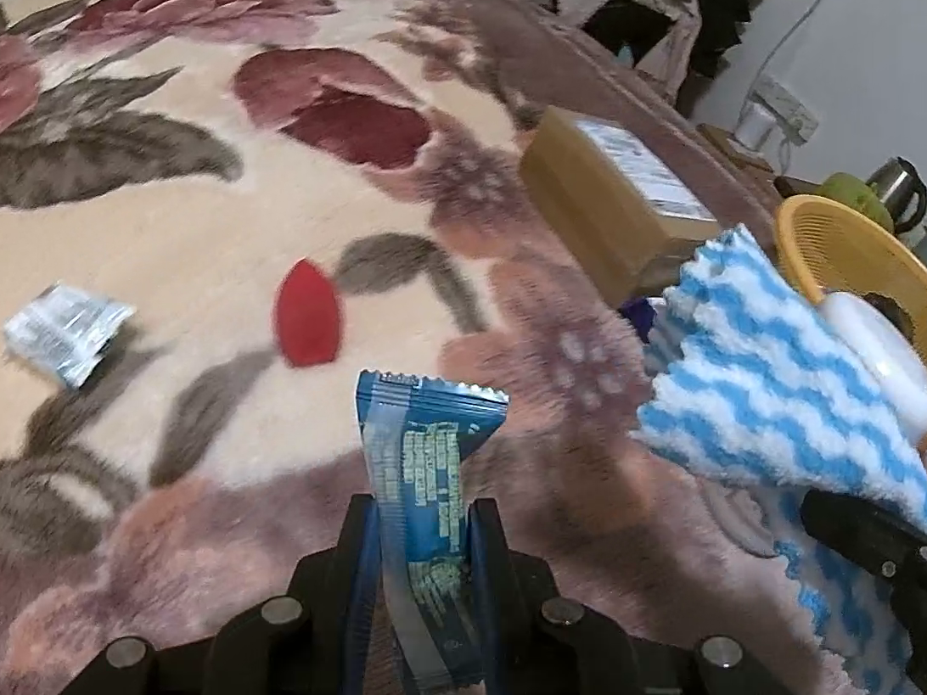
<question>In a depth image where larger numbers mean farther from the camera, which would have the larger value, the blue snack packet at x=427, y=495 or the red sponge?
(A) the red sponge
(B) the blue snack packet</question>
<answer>A</answer>
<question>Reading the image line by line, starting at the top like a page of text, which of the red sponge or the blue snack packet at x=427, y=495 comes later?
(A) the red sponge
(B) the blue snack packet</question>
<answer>B</answer>
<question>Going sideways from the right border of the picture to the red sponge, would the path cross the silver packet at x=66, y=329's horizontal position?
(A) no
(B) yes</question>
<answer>A</answer>
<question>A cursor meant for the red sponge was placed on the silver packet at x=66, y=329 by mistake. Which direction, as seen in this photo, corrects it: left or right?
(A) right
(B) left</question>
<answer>A</answer>
